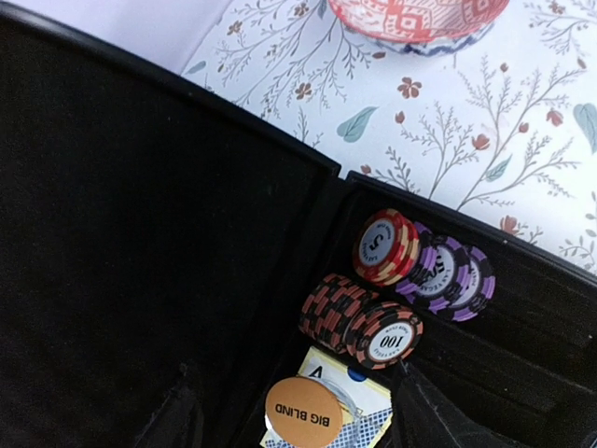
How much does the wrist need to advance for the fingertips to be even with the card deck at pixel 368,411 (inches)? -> 1.2
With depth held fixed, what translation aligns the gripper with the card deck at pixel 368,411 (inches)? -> 1.6 right, then 3.1 down
